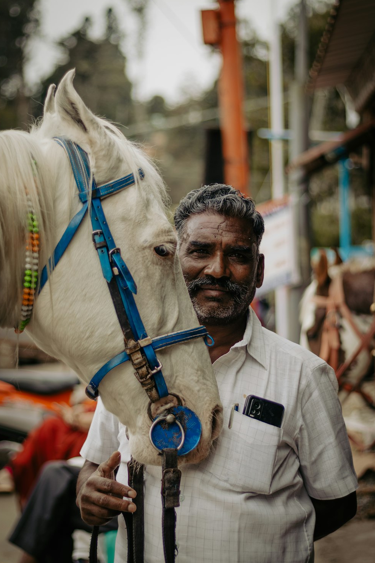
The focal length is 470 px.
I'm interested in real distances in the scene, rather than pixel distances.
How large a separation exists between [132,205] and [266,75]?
22.0 m

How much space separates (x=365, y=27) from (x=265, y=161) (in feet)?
54.9

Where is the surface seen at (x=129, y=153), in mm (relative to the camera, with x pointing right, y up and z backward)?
(-187, 414, -1509)

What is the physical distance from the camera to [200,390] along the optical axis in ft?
4.71

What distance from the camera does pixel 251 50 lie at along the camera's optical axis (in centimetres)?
2069

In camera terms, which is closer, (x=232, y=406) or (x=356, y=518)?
(x=232, y=406)

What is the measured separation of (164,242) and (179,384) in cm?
44

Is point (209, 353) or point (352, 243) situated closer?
point (209, 353)

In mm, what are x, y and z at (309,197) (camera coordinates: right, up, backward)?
(1542, 1057, -5872)

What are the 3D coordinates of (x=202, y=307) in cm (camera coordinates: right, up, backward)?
(6, -10, -176)

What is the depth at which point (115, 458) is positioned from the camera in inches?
57.1

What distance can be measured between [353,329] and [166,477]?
10.9ft

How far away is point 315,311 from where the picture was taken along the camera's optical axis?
176 inches

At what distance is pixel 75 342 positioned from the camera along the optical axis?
4.56ft

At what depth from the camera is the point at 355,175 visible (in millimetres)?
17737

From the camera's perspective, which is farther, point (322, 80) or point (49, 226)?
point (322, 80)

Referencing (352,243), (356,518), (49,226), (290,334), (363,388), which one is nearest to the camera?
(49,226)

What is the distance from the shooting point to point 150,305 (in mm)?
1420

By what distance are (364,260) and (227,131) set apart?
1836 millimetres

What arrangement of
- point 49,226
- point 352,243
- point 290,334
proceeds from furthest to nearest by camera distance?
point 352,243 > point 290,334 > point 49,226

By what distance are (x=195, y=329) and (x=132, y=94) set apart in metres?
23.1

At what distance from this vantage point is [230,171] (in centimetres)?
444

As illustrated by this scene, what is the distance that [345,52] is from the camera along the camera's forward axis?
488 cm
